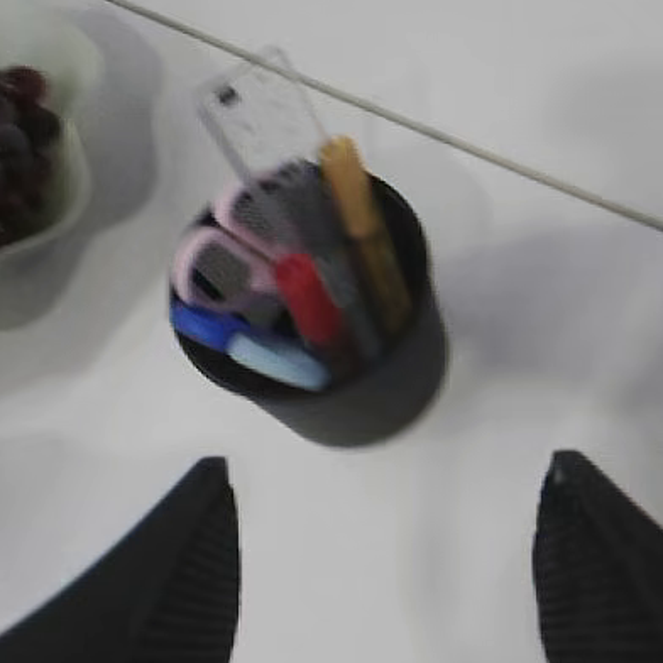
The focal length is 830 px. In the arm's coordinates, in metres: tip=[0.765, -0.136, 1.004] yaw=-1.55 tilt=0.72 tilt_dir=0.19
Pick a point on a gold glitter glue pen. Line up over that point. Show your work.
Gold glitter glue pen: pixel (342, 169)
Spot straight below the gripper: (450, 518)
Gap right in the picture ≈ -0.023 m
Gap up in the picture ≈ 0.095 m
Picture right, in the arm's axes = (cos(yaw), sin(yaw)) = (cos(-1.55), sin(-1.55)) = (0.021, -1.000)
Picture up, in the arm's axes = (-sin(yaw), cos(yaw)) = (1.000, 0.021)
Move = gap right × picture right + gap up × picture up = -0.023 × (0.021, -1.000) + 0.095 × (1.000, 0.021) = (0.095, 0.025) m
Goal = tip + move = (0.765, -0.136) + (0.095, 0.025) = (0.860, -0.111) m
Distance to move = √(0.095² + 0.025²) = 0.098 m
Lined up before moving (within 0.02 m)? 0.098 ≥ 0.02, so no
